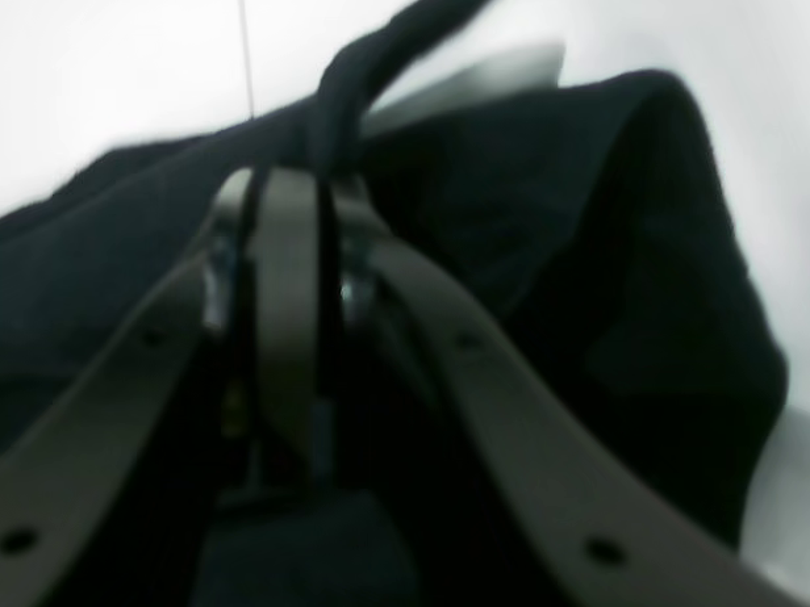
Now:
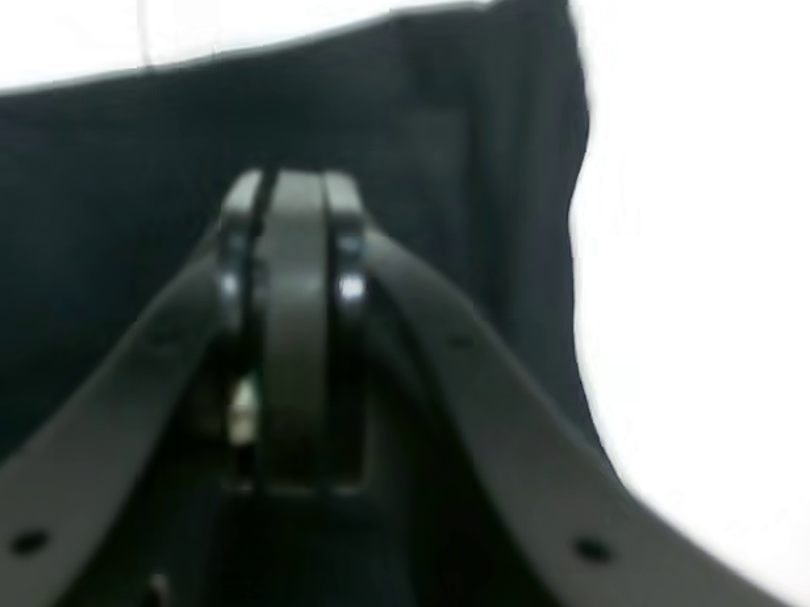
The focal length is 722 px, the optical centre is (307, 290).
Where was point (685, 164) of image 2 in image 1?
out of view
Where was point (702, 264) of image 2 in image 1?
out of view
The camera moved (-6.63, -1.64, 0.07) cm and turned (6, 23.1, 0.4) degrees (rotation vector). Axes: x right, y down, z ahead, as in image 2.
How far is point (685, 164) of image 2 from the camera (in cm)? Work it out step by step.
Same point in image 1: out of view, so can't triangulate
Depth by eye ≈ 21.6 cm
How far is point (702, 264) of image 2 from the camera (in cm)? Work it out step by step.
Same point in image 1: out of view, so can't triangulate
Depth by eye ≈ 21.6 cm
